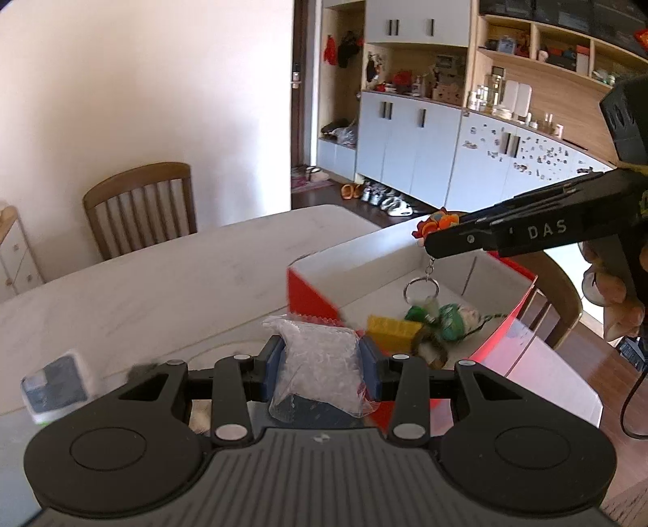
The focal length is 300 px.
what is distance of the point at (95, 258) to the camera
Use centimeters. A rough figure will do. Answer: About 102cm from the camera.
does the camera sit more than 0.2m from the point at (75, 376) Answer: Yep.
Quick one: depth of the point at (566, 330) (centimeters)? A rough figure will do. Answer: 47cm from the camera.
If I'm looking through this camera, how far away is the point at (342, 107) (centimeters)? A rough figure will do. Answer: Somewhere near 296cm.
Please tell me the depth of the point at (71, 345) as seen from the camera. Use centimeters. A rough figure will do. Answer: Its depth is about 34cm.
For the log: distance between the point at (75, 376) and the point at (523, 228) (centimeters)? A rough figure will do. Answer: My estimate is 44cm.
